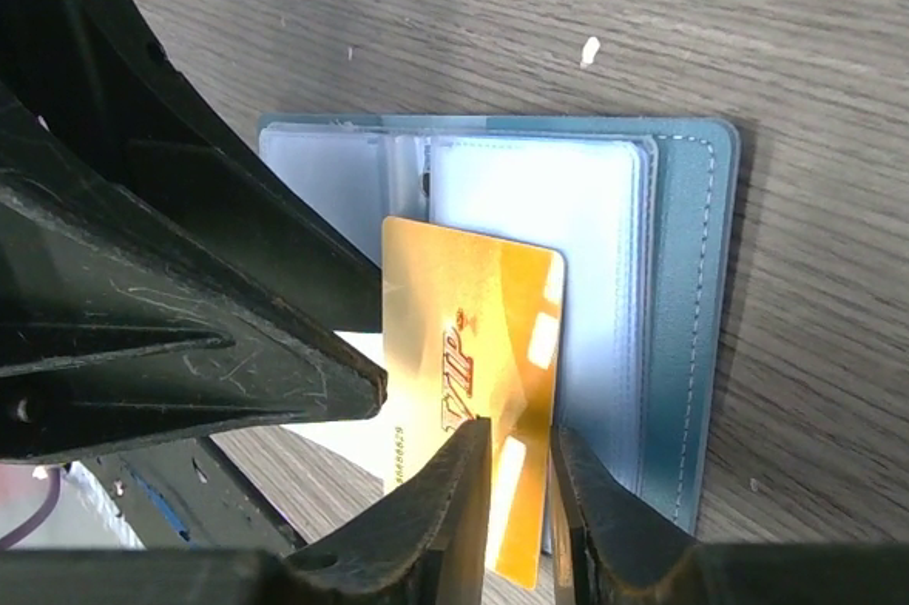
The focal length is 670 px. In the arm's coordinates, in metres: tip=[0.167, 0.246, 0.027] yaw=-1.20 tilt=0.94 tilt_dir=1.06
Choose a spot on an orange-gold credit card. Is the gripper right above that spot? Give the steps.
Orange-gold credit card: pixel (471, 286)
Where the gripper would land: (515, 436)
Offset right in the picture ≈ -0.011 m
Offset up in the picture ≈ 0.033 m
Picture right, in the arm's axes = (cos(yaw), sin(yaw)) = (cos(-1.20), sin(-1.20)) = (0.362, -0.932)
Picture up, in the arm's axes = (-sin(yaw), cos(yaw)) = (0.932, 0.362)
Move = offset right × picture right + offset up × picture up = -0.011 × (0.362, -0.932) + 0.033 × (0.932, 0.362) = (0.027, 0.022) m
Goal = tip + move = (0.167, 0.246) + (0.027, 0.022) = (0.194, 0.268) m
Distance to move = √(0.027² + 0.022²) = 0.035 m
Lined up (within 0.02 m)? 0.035 ≥ 0.02, so no
